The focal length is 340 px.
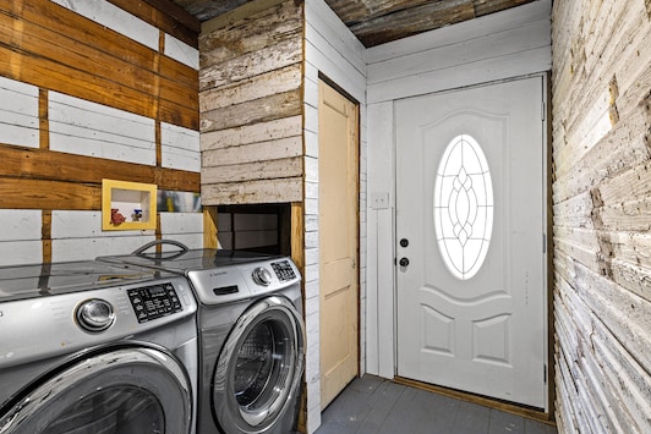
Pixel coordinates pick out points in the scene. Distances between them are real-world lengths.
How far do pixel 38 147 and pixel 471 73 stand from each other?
237 centimetres

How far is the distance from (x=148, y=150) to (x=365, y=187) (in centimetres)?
142

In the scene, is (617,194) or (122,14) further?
(122,14)

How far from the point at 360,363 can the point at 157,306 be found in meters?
1.81

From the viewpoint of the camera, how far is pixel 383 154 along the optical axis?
2.47m

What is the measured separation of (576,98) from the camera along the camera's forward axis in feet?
4.33

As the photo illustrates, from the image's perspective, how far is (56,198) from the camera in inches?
61.4

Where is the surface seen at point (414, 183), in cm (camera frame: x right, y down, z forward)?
(62, -23, 238)

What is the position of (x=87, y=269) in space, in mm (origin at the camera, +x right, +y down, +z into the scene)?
(-917, 204, 1307)

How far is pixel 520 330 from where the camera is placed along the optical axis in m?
2.07

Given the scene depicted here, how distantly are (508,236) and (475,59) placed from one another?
3.74ft

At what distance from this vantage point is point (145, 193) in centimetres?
191

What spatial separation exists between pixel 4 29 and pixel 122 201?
0.83 m

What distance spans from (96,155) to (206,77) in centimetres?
84

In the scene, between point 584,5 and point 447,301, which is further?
point 447,301

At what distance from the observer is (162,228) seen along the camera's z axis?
1982mm

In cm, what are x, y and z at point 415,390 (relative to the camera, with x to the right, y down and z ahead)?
(61, 118, 229)

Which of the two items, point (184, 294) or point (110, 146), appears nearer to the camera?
point (184, 294)

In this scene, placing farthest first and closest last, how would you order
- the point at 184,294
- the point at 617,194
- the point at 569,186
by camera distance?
the point at 569,186
the point at 184,294
the point at 617,194

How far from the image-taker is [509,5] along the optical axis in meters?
2.05

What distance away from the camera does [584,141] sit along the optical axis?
1236 mm

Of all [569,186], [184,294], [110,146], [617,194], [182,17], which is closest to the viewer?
[617,194]

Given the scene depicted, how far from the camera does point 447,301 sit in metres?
2.28
